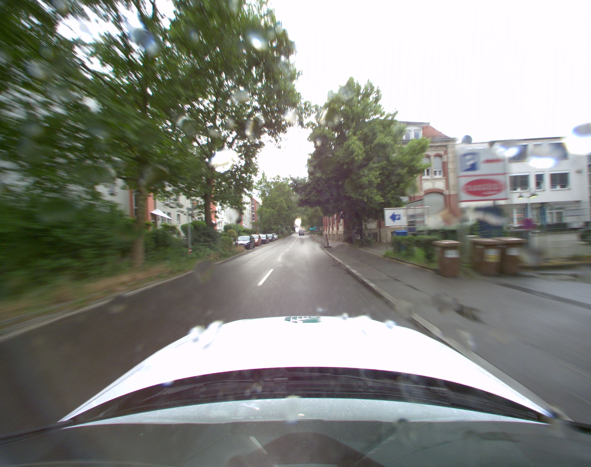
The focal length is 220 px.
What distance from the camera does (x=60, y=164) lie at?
6.11 meters

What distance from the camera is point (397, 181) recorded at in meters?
16.5

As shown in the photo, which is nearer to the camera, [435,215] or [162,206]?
[162,206]

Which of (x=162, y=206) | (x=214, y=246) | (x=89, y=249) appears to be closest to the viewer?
(x=89, y=249)

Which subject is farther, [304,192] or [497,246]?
[304,192]

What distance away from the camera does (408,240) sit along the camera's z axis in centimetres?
950

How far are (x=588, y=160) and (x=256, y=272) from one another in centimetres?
3849

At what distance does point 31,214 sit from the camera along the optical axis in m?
5.38

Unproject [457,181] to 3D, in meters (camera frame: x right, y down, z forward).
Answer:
(4.87, -1.55, 6.82)

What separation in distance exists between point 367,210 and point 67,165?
1892 cm

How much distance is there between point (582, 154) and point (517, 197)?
26.0 feet

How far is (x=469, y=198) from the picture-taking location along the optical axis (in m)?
7.01

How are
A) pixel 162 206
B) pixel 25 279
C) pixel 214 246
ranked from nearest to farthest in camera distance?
pixel 25 279, pixel 162 206, pixel 214 246

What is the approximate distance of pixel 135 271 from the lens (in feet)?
23.5

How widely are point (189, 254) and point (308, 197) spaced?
966 cm

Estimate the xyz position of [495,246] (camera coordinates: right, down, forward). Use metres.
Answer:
(5.70, 0.41, 6.44)

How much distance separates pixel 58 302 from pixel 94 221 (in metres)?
2.70

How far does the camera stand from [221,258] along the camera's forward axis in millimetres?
13334

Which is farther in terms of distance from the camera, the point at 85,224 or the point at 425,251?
the point at 425,251

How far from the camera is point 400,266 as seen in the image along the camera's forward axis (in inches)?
337

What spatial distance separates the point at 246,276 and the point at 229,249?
8025 mm

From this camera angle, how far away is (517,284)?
17.8ft

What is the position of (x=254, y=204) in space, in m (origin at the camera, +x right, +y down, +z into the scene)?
(-15.69, -9.40, 77.19)
